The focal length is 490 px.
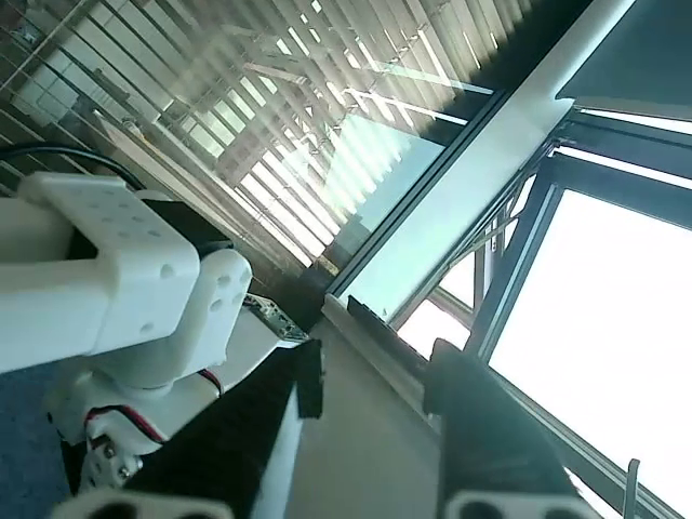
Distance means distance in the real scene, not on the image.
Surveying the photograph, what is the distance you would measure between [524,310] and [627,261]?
226 mm

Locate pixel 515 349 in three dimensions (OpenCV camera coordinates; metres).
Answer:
(0.324, 0.185, 1.008)

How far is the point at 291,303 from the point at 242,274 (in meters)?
0.643

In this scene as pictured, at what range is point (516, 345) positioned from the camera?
3.304ft

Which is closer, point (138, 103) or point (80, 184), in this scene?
point (80, 184)

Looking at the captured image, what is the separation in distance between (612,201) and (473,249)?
261 mm

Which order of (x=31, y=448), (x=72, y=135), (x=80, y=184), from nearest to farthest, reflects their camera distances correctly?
1. (x=80, y=184)
2. (x=31, y=448)
3. (x=72, y=135)

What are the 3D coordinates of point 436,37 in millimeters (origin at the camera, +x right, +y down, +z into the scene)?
(122, -349, 767)

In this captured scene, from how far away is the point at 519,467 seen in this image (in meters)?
0.083

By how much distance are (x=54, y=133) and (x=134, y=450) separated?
0.497 m

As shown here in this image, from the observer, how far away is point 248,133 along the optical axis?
67.2 centimetres

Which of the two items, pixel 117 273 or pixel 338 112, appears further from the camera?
pixel 338 112

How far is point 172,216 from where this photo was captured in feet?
0.565

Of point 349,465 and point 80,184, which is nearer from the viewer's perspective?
point 80,184

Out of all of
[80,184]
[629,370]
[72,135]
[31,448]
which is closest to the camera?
[80,184]

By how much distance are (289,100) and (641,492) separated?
0.795 meters

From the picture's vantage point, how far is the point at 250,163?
2.273 ft

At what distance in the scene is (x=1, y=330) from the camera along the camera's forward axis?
11.1 centimetres

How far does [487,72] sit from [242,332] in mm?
766

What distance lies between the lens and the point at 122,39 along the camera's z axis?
548mm

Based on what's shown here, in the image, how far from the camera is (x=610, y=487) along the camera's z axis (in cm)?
78.3

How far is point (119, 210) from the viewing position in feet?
0.491

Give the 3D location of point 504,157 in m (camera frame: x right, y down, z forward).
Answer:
(0.276, -0.194, 0.923)
